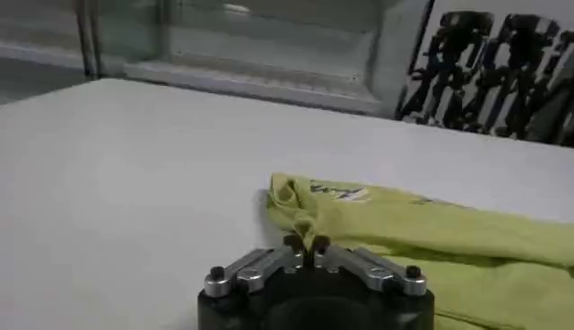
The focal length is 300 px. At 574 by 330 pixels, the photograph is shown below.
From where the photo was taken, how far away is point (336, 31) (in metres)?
1.262

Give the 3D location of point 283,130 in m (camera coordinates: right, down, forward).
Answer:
(-0.006, -0.058, 0.454)

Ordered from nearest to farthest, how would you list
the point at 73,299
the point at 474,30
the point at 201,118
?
1. the point at 73,299
2. the point at 201,118
3. the point at 474,30

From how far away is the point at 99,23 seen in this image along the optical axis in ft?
2.865

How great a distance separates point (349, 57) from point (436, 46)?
347mm

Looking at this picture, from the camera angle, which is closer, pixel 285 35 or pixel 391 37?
pixel 391 37

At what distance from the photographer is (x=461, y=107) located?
1.036m

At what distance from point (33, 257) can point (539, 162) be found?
0.662 m

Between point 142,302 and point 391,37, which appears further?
point 391,37

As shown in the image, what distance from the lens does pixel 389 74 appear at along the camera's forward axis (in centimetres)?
101.7

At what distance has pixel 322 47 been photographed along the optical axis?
1290mm

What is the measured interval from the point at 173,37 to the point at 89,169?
120.1 centimetres

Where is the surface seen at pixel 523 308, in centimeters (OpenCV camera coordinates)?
(15.1, 9.0, 18.9)

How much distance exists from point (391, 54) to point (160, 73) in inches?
31.33

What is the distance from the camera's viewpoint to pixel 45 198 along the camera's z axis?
23.3 centimetres

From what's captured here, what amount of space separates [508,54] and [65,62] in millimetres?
1571

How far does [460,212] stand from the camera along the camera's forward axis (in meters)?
0.279

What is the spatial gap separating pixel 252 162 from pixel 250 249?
14.3 centimetres

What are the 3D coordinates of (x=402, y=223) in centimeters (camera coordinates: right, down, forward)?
(9.7, 4.7, 25.1)

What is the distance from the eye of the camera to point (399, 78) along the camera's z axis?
91.6 centimetres

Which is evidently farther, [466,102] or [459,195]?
[466,102]

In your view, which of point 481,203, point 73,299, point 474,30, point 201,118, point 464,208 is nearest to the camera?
point 73,299

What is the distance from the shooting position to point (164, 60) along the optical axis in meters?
1.164
